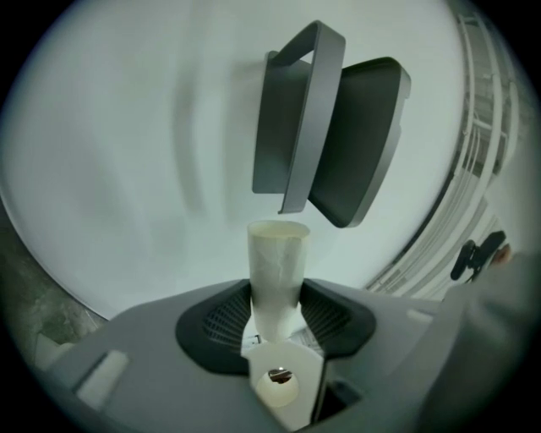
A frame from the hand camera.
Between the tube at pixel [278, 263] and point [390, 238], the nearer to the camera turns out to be the tube at pixel [278, 263].
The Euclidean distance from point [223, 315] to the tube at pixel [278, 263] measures 5.1 centimetres.
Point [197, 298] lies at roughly 6.6 centimetres from the camera.
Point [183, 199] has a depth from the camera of 12.7 centimetres.
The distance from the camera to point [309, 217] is 17.8 centimetres.
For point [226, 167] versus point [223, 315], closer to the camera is point [223, 315].
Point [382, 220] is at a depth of 24.8 centimetres.
